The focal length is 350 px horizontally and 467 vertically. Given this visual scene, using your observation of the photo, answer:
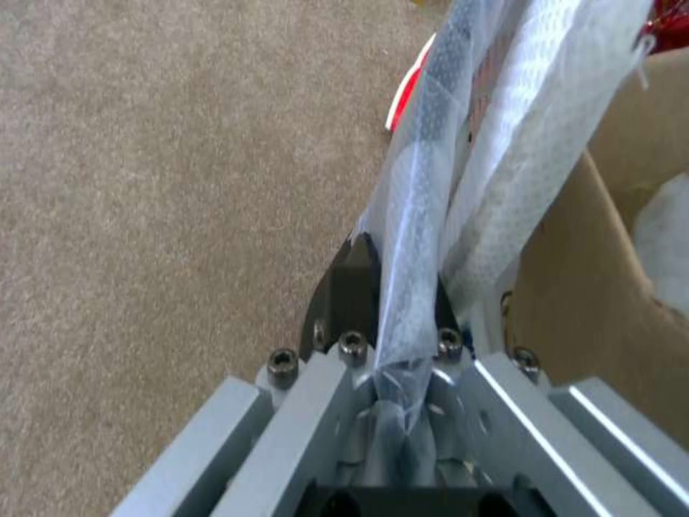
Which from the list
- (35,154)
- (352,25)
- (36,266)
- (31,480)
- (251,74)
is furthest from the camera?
(352,25)

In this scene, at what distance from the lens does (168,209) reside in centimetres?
35.6

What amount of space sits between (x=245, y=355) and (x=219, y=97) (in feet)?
0.769

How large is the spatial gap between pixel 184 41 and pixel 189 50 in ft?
0.041

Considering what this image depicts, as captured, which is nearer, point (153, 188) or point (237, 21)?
point (153, 188)

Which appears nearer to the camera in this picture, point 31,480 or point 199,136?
point 31,480

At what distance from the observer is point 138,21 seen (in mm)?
421

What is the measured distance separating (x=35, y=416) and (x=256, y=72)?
0.343m

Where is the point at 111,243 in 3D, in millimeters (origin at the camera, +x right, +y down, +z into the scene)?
(-221, -13, 331)

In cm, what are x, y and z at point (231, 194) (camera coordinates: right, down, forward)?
(-12.0, -5.3, 37.7)

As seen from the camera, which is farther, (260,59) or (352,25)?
(352,25)

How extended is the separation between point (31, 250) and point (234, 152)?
0.647 feet

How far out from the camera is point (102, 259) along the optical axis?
0.325 meters

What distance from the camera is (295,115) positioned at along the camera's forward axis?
1.413 feet

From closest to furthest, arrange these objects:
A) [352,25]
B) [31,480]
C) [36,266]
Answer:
[31,480] → [36,266] → [352,25]

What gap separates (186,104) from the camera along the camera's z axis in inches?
15.76

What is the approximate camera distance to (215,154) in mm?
388

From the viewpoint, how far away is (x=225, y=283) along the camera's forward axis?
345 millimetres

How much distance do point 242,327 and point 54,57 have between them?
0.311 metres

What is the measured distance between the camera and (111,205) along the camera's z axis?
1.126ft

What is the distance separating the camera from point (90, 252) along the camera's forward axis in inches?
12.76

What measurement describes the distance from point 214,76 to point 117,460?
0.322 meters

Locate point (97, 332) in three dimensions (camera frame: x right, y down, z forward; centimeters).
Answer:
(-21.6, 4.7, 30.4)
